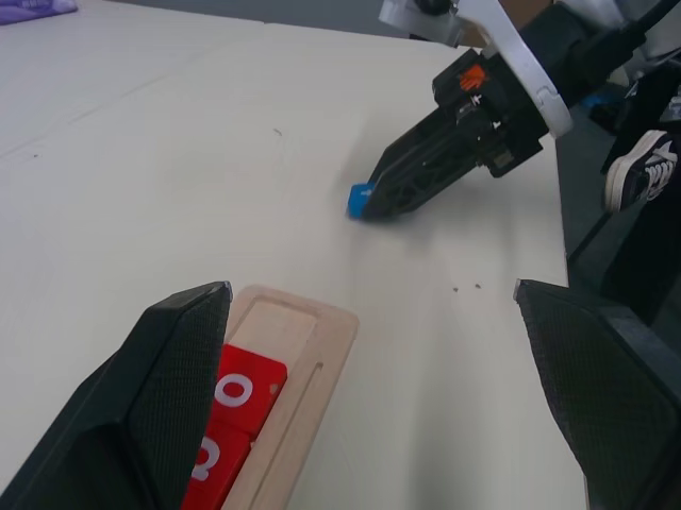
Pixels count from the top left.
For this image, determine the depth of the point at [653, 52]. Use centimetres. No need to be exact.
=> 19
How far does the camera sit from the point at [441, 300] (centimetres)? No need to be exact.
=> 21
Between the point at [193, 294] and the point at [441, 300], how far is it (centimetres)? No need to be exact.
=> 15
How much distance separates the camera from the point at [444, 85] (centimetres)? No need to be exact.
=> 22
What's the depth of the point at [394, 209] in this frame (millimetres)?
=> 247
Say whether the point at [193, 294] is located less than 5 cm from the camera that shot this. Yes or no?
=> No
